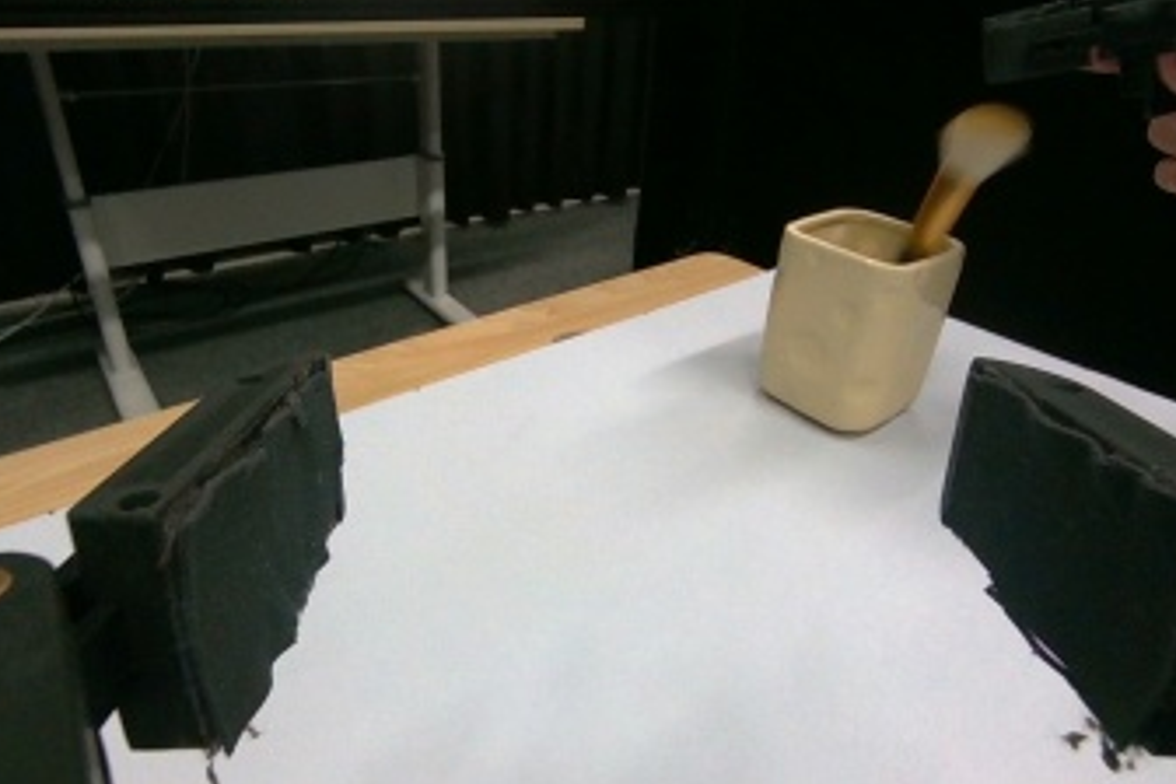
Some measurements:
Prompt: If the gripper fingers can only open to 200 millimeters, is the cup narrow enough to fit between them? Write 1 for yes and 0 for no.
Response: 1

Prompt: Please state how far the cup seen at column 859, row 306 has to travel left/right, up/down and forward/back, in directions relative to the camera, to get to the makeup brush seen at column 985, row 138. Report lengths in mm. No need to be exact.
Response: right by 53, up by 83, back by 31

